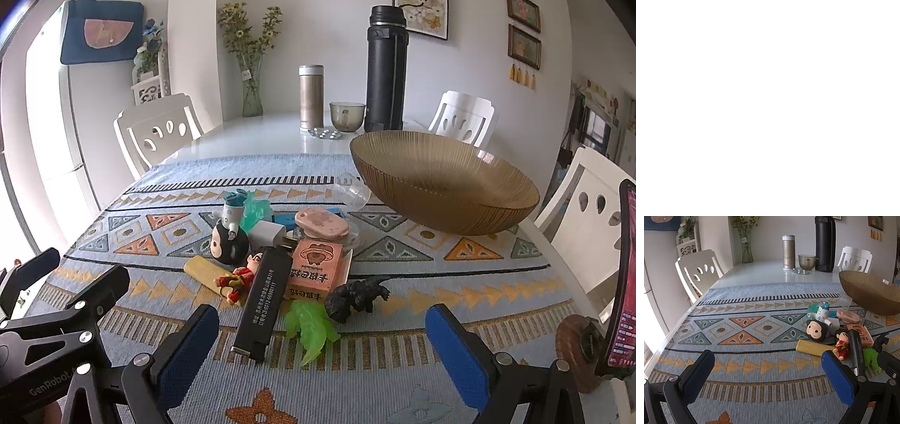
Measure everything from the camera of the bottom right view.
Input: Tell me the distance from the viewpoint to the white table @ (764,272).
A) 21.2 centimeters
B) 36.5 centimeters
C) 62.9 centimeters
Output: C
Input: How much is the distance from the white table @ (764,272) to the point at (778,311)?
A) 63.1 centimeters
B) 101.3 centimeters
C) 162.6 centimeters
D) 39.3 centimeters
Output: D
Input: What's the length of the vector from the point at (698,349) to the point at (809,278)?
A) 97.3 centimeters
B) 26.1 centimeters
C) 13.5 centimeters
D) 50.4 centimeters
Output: D
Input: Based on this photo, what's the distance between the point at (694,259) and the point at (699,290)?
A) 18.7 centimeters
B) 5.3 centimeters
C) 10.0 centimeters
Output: A
